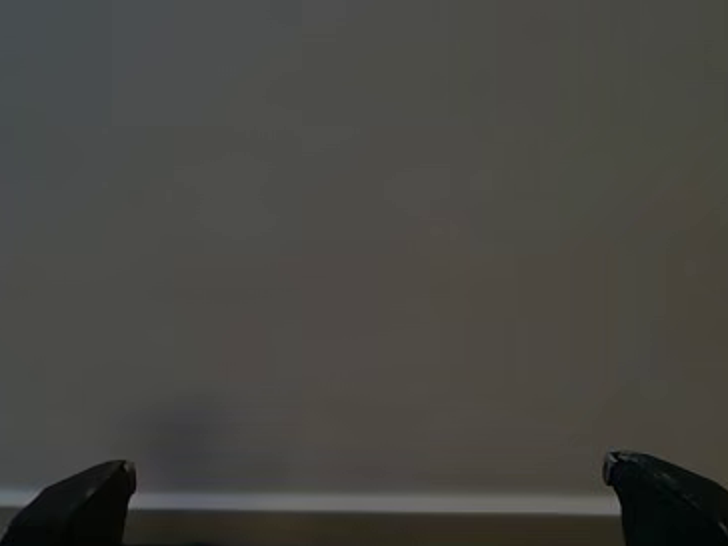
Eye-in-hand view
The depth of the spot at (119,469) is 10.3 cm.
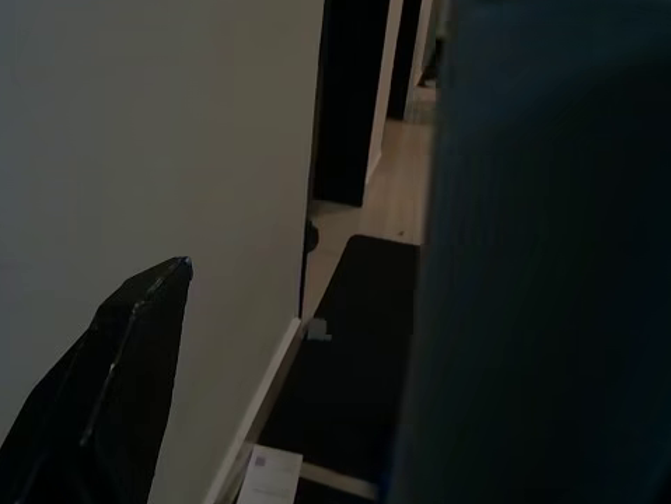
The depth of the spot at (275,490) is 81.0 cm.
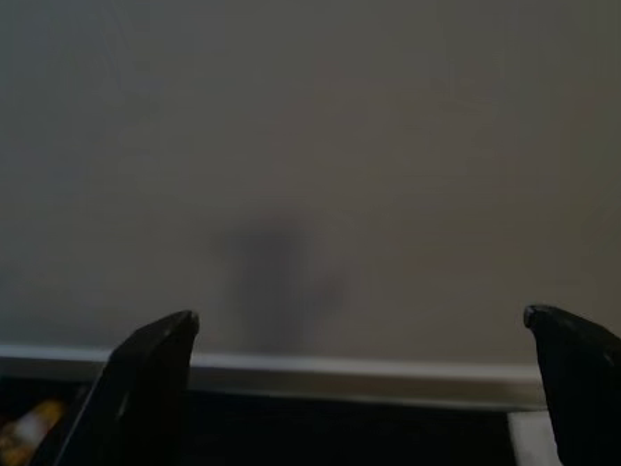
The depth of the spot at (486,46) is 35.2 cm.
